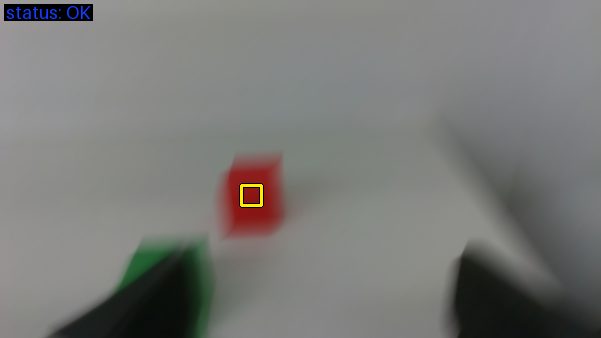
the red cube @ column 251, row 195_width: 5.1 cm.
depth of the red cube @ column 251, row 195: 39.2 cm.
